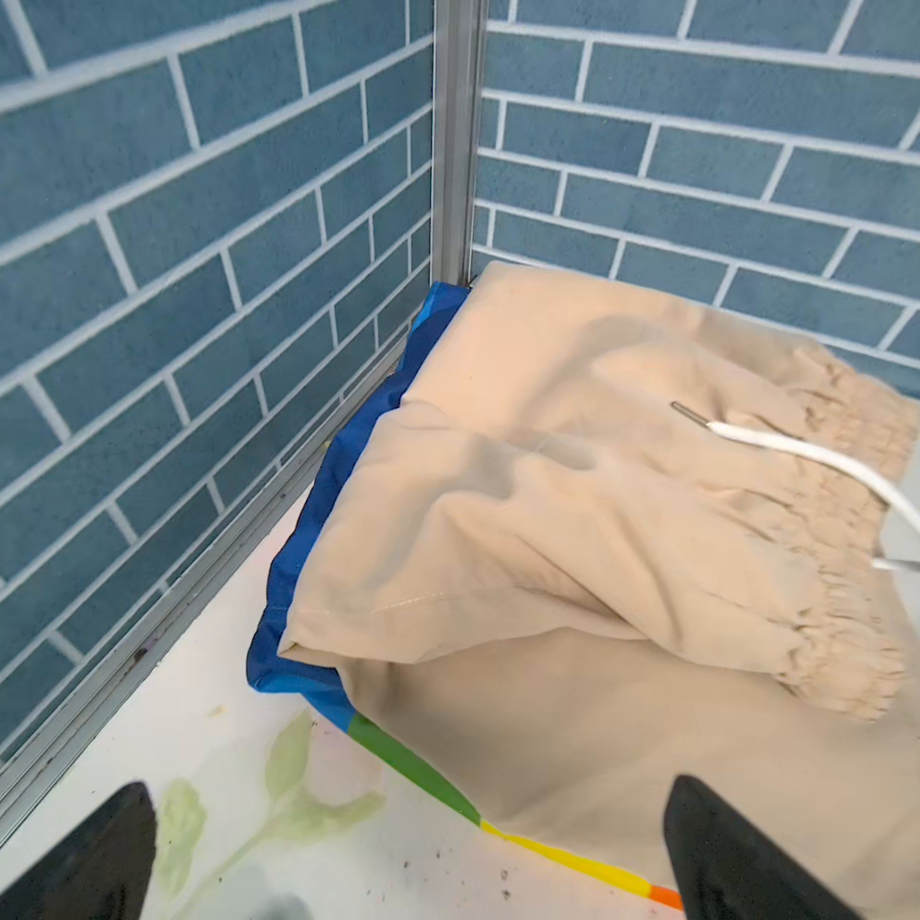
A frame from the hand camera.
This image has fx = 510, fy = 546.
Is the drawstring located at (734, 432) on the gripper's right or left side? Answer: right
how far in front of the tool tip is the drawstring located at (734, 432), along the approach
[millimeters] Answer: 167 millimetres
